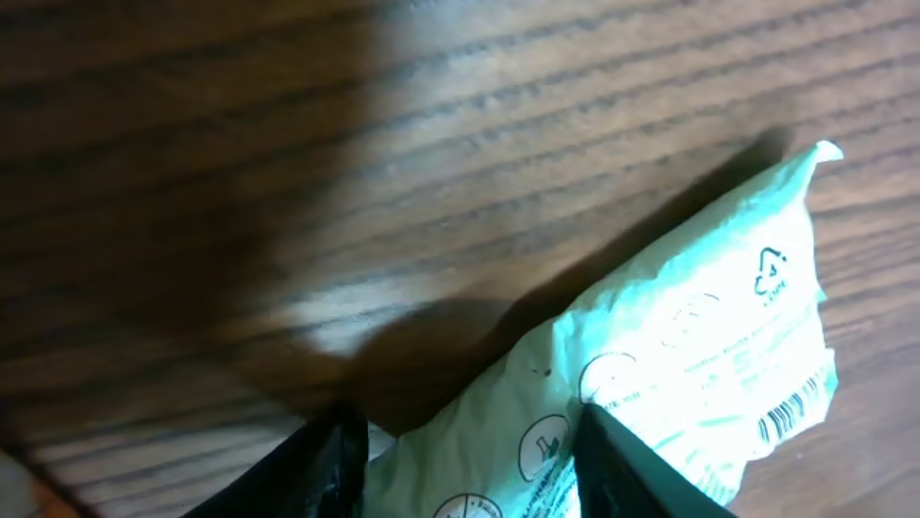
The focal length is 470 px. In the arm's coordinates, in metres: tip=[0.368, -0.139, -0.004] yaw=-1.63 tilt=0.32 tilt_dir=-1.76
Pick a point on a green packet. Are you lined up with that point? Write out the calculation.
Green packet: pixel (684, 344)
Going straight down, the gripper lands at: (457, 425)
Offset right in the picture ≈ 0.046 m
Offset up in the picture ≈ 0.016 m
Picture right, in the arm's axes = (cos(yaw), sin(yaw)) = (cos(-1.63), sin(-1.63)) = (-0.059, -0.998)
Picture up, in the arm's axes = (-sin(yaw), cos(yaw)) = (0.998, -0.059)
Move = offset right × picture right + offset up × picture up = 0.046 × (-0.059, -0.998) + 0.016 × (0.998, -0.059) = (0.013, -0.047) m
Goal = tip + move = (0.368, -0.139) + (0.013, -0.047) = (0.381, -0.186) m
Length of the move = √(0.013² + (-0.047)²) = 0.049 m
Lined up (within 0.02 m)? 0.049 ≥ 0.02, so no
